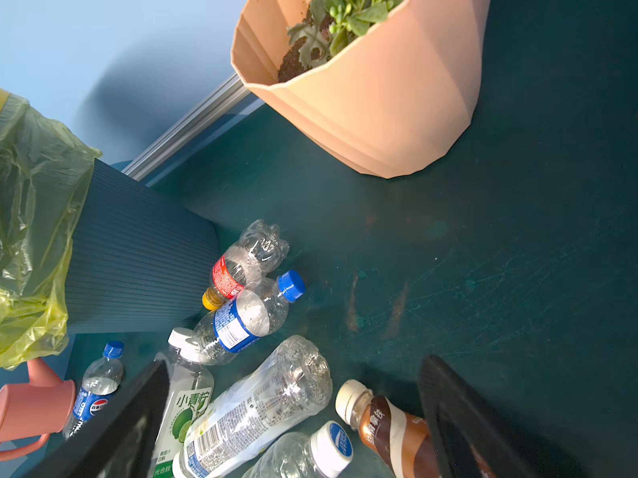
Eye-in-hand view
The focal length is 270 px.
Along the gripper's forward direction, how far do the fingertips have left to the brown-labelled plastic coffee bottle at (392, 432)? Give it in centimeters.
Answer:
About 4.9 centimeters.
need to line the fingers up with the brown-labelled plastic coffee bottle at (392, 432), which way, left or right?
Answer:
The brown-labelled plastic coffee bottle at (392, 432)? right.
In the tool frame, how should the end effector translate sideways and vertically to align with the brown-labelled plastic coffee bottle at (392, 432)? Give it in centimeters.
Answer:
Move 8.2 centimeters right and 13.6 centimeters down.
